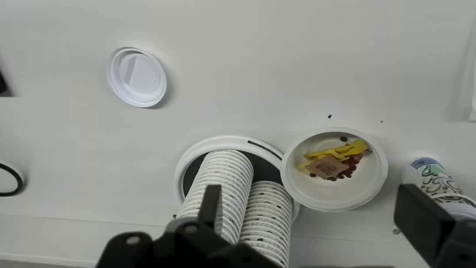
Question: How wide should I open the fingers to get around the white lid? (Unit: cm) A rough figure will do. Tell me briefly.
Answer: Around 9 centimetres, I'd say.

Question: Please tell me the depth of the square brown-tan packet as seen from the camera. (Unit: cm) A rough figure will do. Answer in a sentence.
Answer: The camera is 51 centimetres from the square brown-tan packet.

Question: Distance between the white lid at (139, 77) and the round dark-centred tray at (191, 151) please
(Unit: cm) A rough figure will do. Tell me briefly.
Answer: Approximately 14 centimetres.

